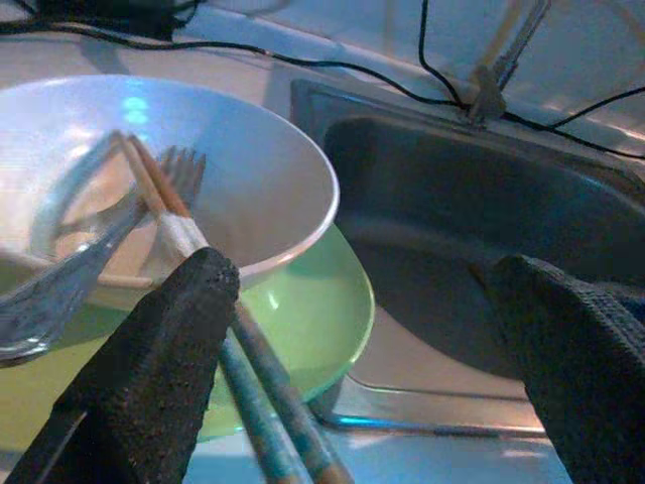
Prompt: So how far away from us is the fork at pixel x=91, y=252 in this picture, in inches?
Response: 4.9

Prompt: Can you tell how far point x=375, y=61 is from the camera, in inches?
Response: 21.4

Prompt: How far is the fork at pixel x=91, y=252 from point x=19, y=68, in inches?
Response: 12.3

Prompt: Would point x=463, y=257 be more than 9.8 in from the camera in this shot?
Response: yep

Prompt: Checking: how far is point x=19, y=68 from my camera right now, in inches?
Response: 13.2

